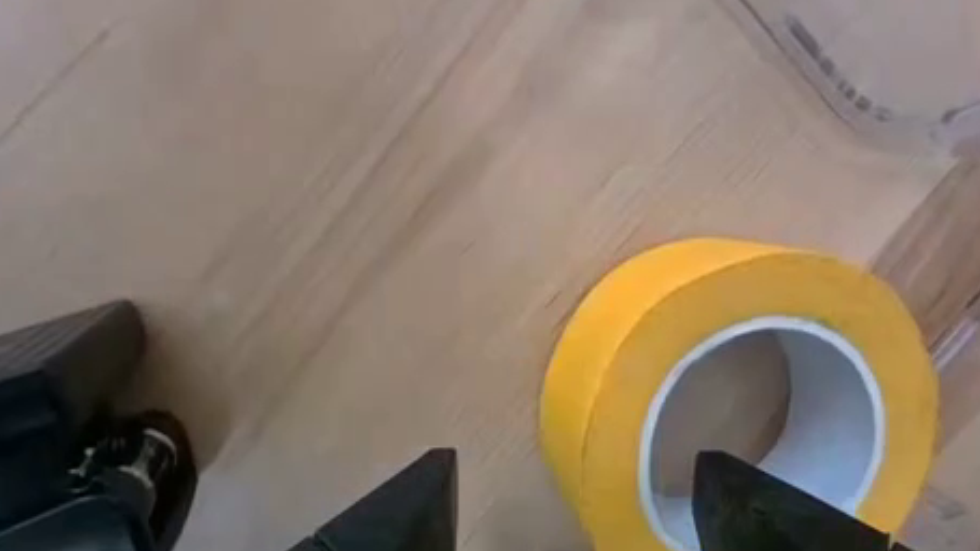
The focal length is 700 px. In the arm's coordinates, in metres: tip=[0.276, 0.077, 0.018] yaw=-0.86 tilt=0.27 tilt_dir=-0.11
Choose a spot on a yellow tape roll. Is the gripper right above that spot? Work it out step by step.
Yellow tape roll: at (709, 291)
Going straight down, the gripper lands at: (581, 496)
Gap right in the image ≈ 0.020 m
Gap up in the image ≈ 0.032 m
Image right, in the arm's axes = (cos(yaw), sin(yaw)) = (cos(-0.86), sin(-0.86)) = (0.652, -0.758)
Image up, in the arm's axes = (-sin(yaw), cos(yaw)) = (0.758, 0.652)
Move = gap right × image right + gap up × image up = 0.020 × (0.652, -0.758) + 0.032 × (0.758, 0.652) = (0.037, 0.006) m
New position = tip + move = (0.276, 0.077) + (0.037, 0.006) = (0.313, 0.083) m
Length of the move = √(0.037² + 0.006²) = 0.037 m
Lined up (within 0.02 m)? 0.037 ≥ 0.02, so no
